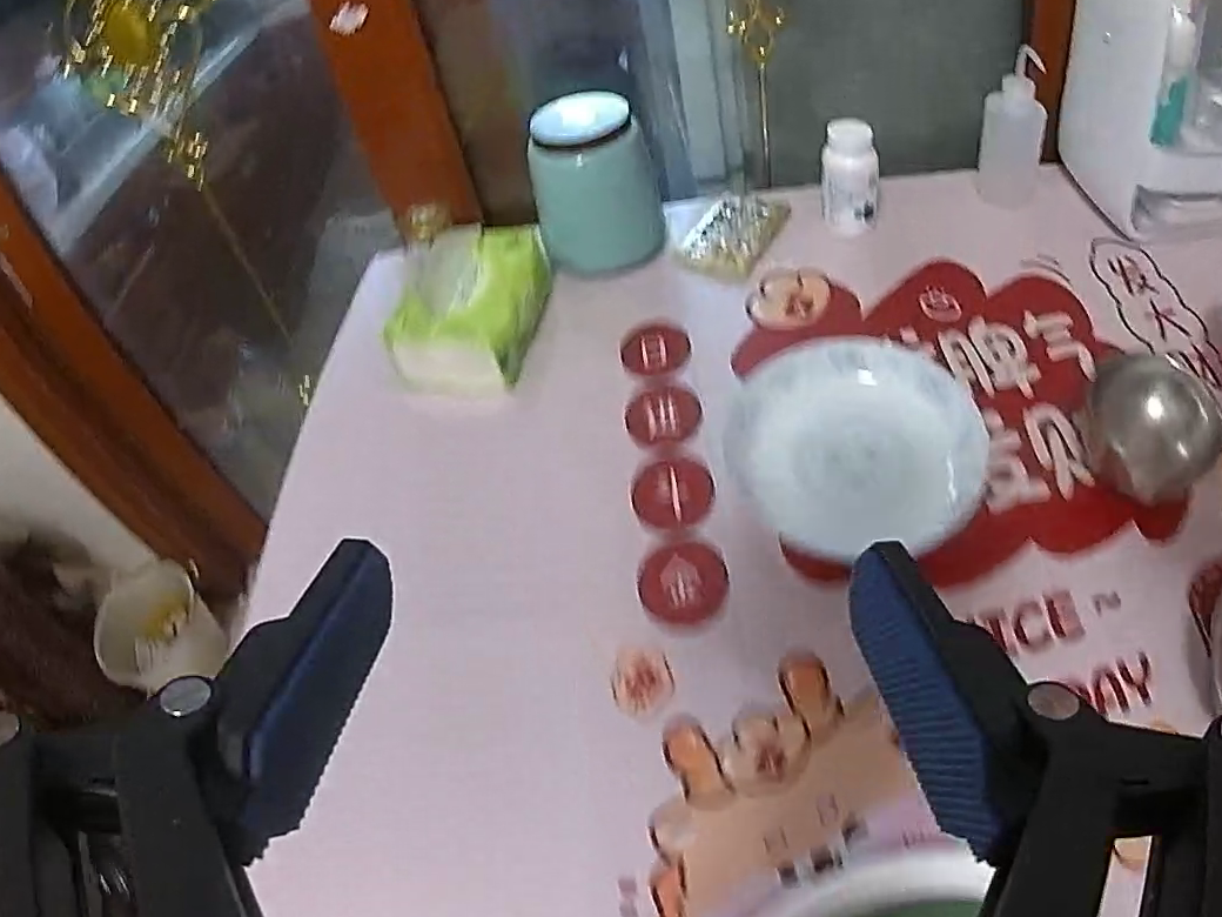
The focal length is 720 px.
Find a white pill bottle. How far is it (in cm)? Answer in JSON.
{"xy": [848, 179], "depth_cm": 58.7}
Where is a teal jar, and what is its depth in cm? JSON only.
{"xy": [595, 185], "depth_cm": 58.5}
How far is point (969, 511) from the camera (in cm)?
42.4
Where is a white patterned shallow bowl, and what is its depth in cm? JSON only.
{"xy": [852, 449], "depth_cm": 46.9}
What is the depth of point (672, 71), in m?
0.655
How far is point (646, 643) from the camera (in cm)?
40.9
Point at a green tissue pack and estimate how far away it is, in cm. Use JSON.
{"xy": [470, 312], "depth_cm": 55.6}
